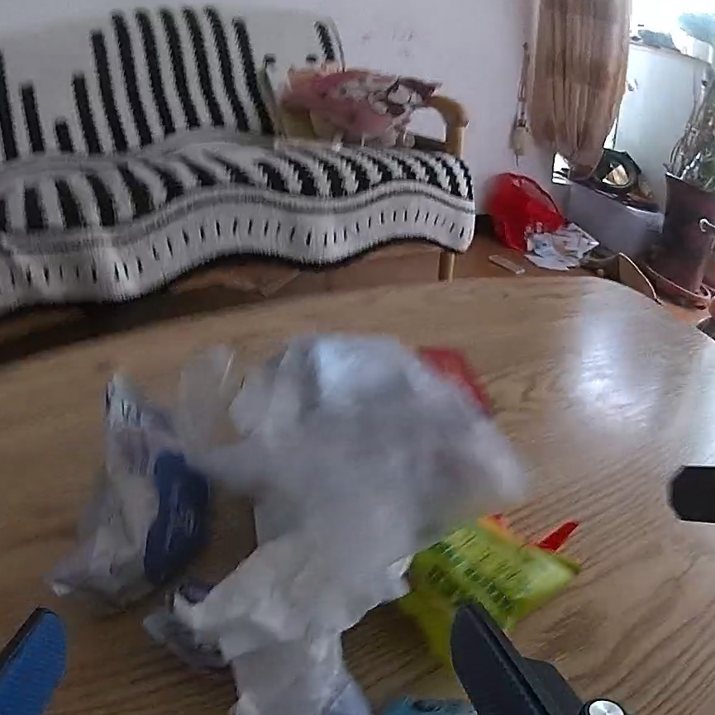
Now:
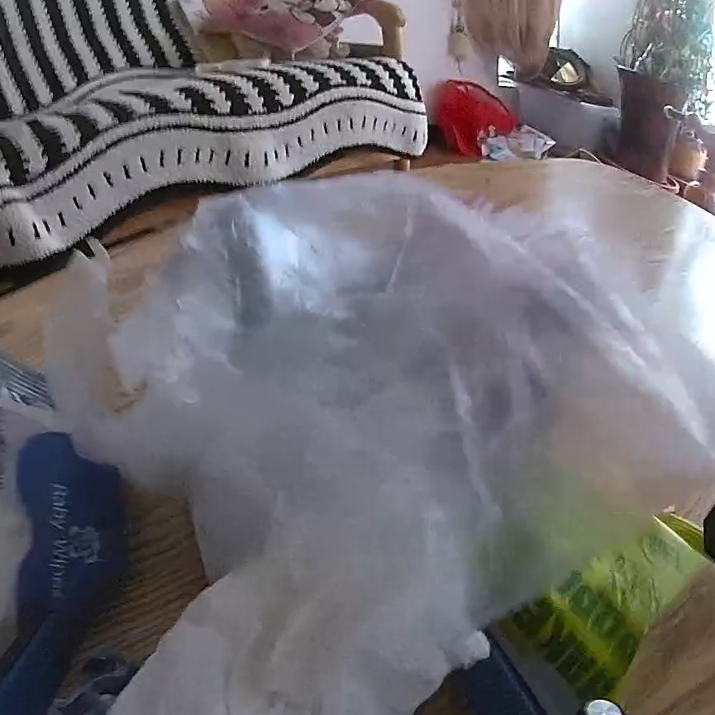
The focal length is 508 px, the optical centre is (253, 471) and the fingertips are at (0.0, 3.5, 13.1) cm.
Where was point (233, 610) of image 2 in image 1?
[279, 555]
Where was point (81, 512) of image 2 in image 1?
[186, 500]
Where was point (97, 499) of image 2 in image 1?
[195, 495]
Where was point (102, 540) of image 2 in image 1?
[195, 519]
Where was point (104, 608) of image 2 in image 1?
[188, 560]
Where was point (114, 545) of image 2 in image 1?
[200, 524]
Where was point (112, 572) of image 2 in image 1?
[195, 540]
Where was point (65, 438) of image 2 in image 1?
[180, 454]
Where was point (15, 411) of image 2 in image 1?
[150, 432]
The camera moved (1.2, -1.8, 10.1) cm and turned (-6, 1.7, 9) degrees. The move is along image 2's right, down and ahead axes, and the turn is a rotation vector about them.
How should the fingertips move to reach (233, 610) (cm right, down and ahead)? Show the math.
In image 1: (279, 555)
Lens distortion: small
Without the rotation = (279, 555) rotated by (6, -1.7, -9) degrees = (272, 497)
Parallax in y = 497 − 610 = -113 px
Pixels from centre = 497 − 471 = 26 px
Depth = (focal length × move down − pixels from centre × move ahead) / parallax = (508 × (-1.8) − 26 × 10.1) / (-113) = (-914.4 − 262.6) / (-113) = -1177 / (-113) = 10.4 cm
Right of the camera = (x − centre x) × depth / focal length = (233 − 253) × 10.4 / 508 = -0.4 cm
Down from the camera = (y − centre y) × depth / focal length = (610 − 471) × 10.4 / 508 = 2.8 cm
Offset = (right, down, depth) − fingertips = (-0.4, 2.8, 10.4) − (0.0, 3.5, 13.1) = (-0.4, -0.7, -2.7) cm
Between the fingers? maybe
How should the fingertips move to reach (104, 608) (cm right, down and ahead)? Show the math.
In image 1: (188, 560)
Lens distortion: small
Without the rotation = (188, 560) rotated by (6, -1.7, -9) degrees = (184, 517)
Parallax in y = 517 − 608 = -91 px
Pixels from centre = 517 − 471 = 46 px
Depth = (focal length × move down − pixels from centre × move ahead) / parallax = (508 × (-1.8) − 46 × 10.1) / (-91) = (-914.4 − 464.6) / (-91) = -1379 / (-91) = 15.2 cm
Right of the camera ≈ -4.7 cm
Down from the camera ≈ 4.4 cm
Offset = (right, down, depth) − fingertips = (-4.7, 4.4, 15.2) − (0.0, 3.5, 13.1) = (-4.7, 0.9, 2.1) cm
Between the fingers? no
